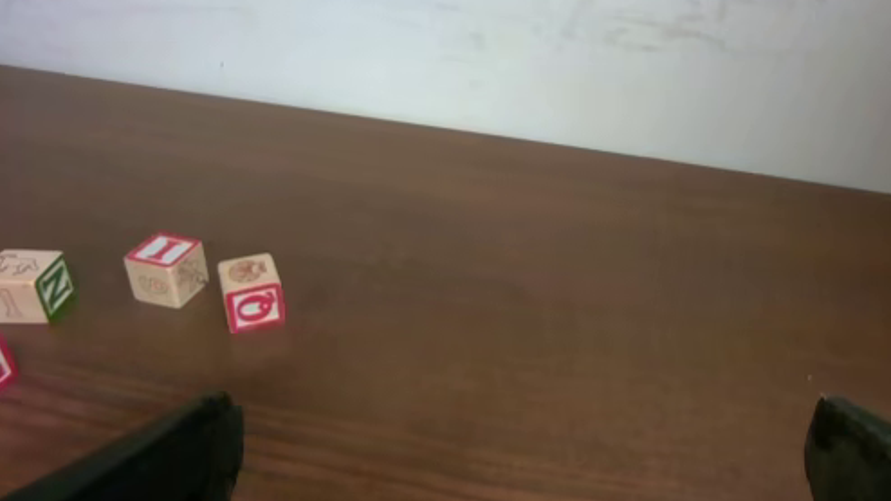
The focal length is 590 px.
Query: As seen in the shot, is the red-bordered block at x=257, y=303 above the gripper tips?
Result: yes
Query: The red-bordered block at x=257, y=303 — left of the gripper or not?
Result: yes
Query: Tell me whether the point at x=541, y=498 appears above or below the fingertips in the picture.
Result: below
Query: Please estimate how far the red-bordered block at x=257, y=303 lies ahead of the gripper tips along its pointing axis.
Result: 20.7 centimetres
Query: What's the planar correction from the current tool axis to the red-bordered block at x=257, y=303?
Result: left: 15.2 centimetres; down: 11.6 centimetres
